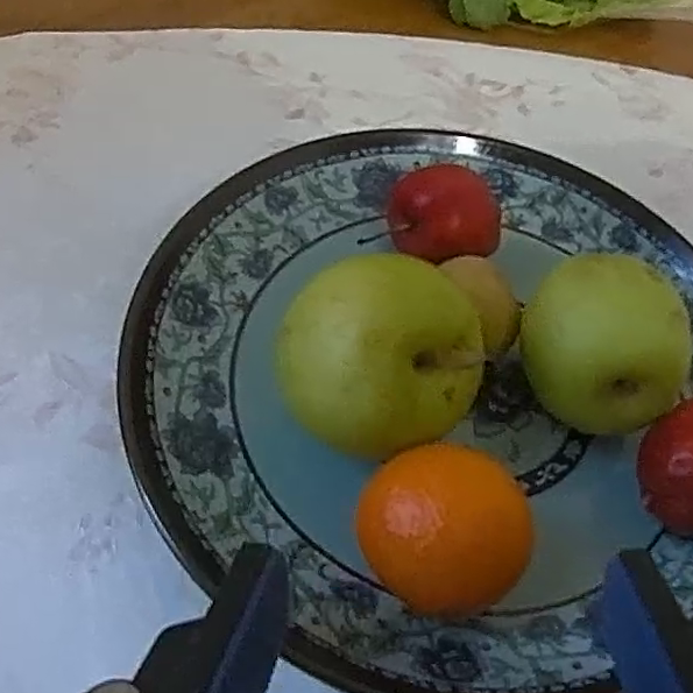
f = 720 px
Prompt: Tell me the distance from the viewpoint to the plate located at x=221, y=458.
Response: 0.155 meters

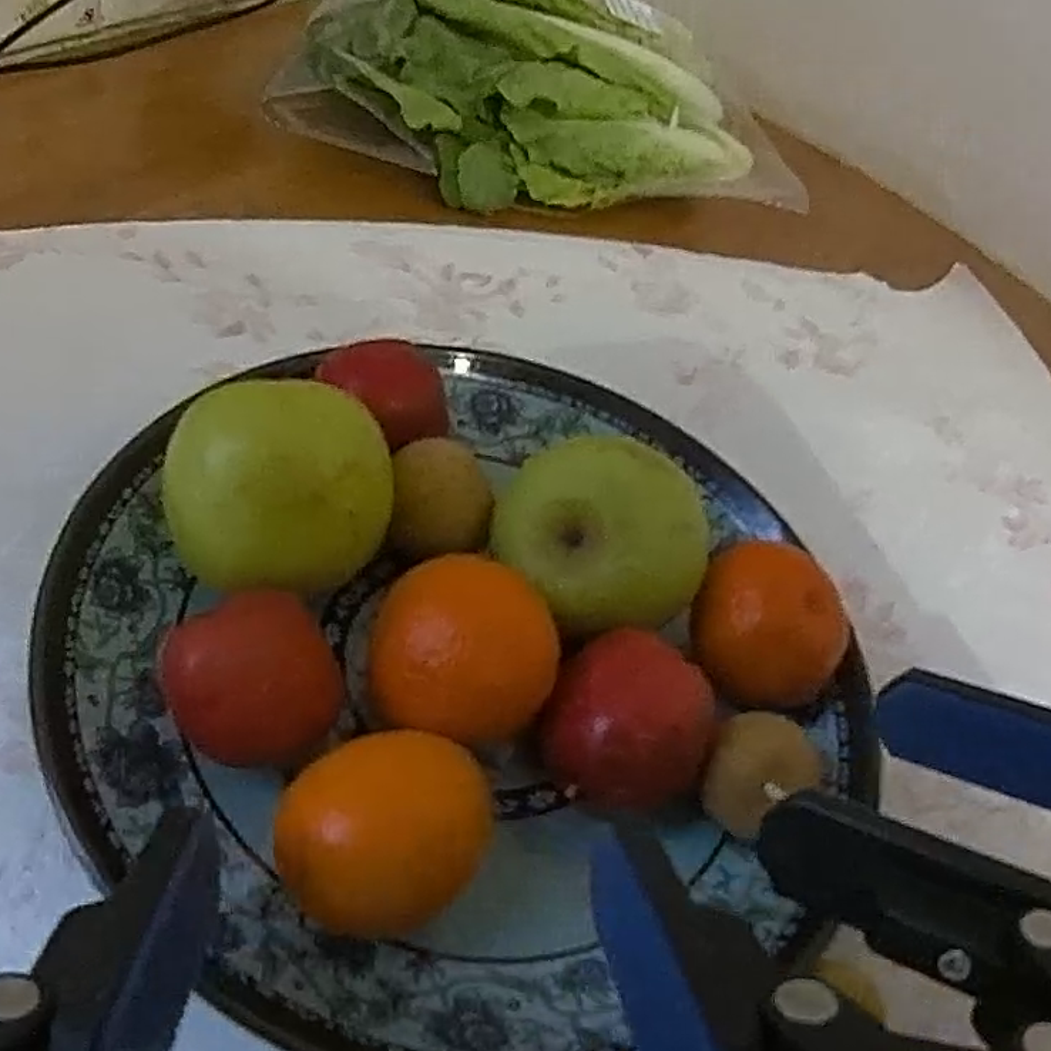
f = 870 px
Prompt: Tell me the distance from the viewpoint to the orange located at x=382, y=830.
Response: 0.125 meters

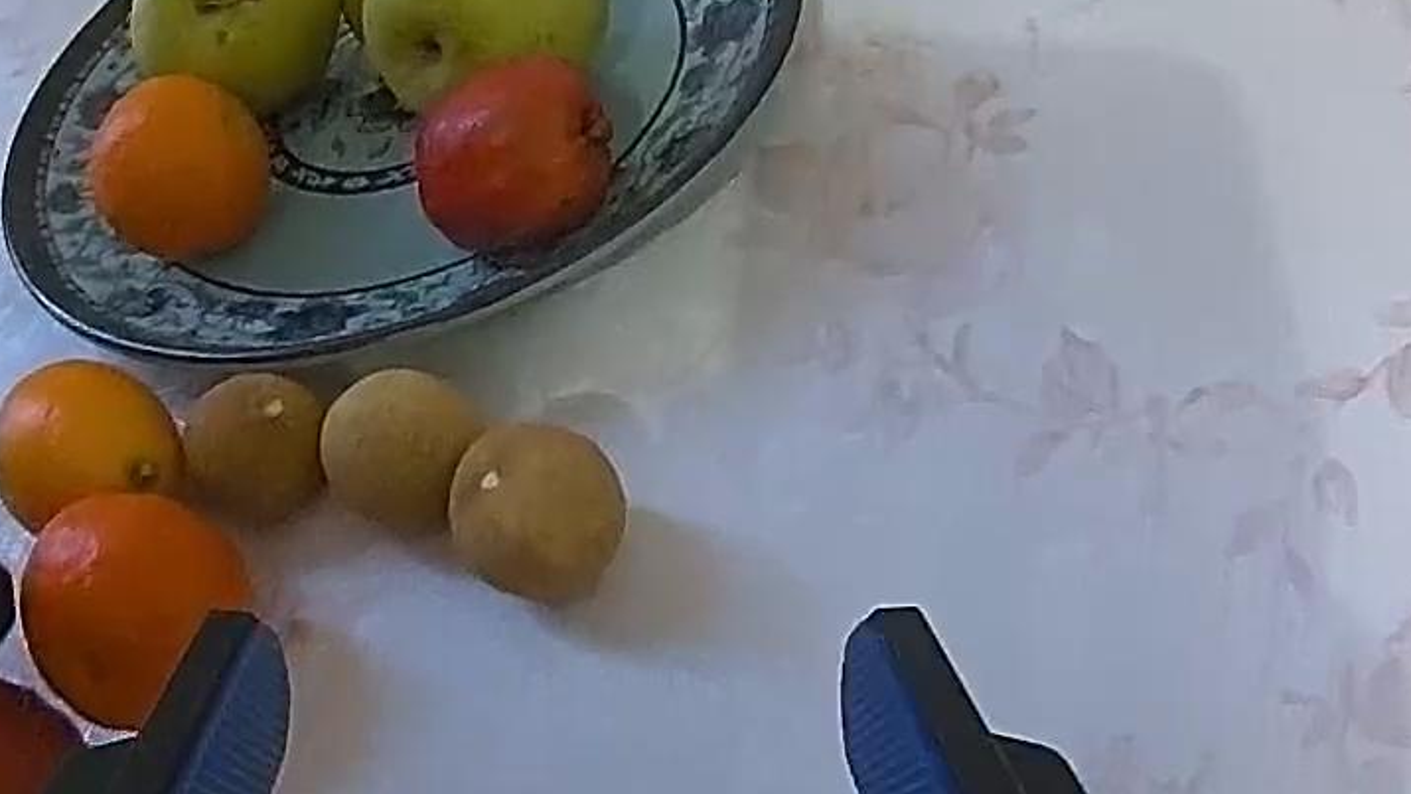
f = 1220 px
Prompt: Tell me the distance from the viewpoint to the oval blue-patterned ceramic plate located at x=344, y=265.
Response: 0.222 meters

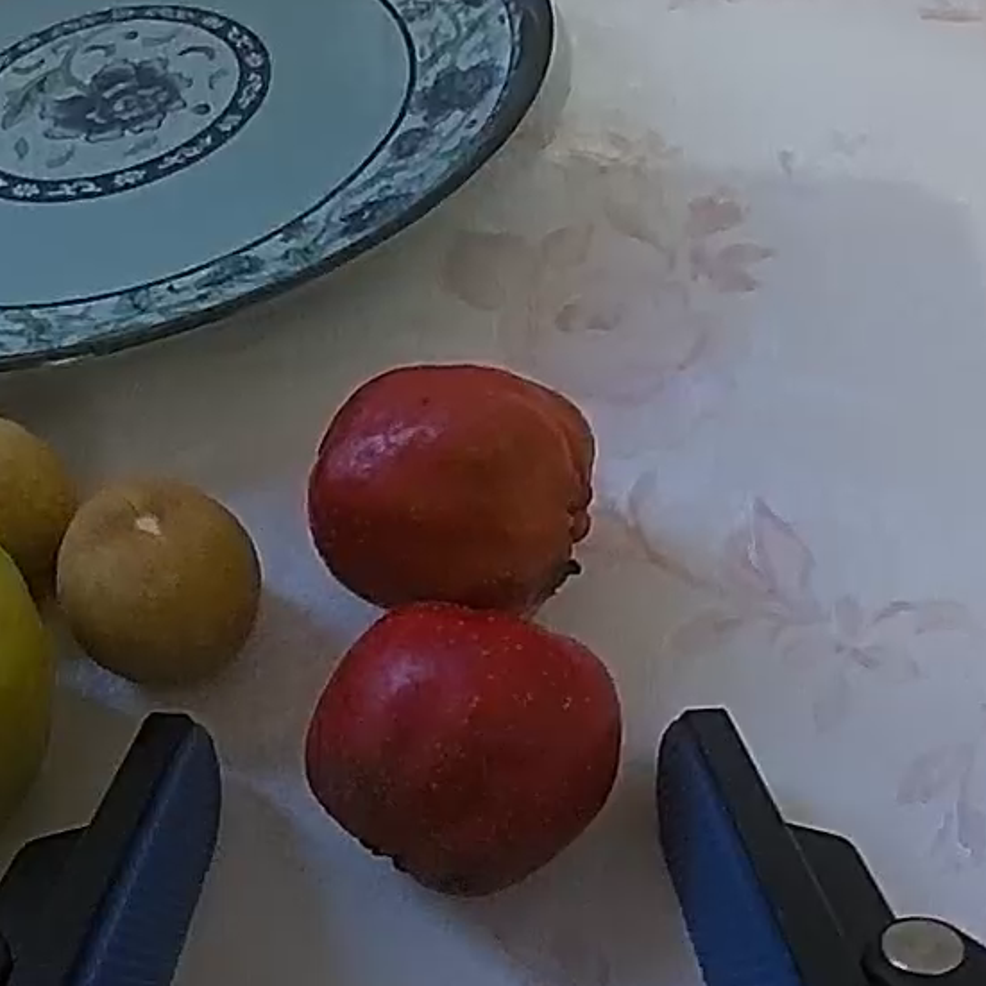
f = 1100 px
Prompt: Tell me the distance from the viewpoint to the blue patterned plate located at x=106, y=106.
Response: 0.200 meters

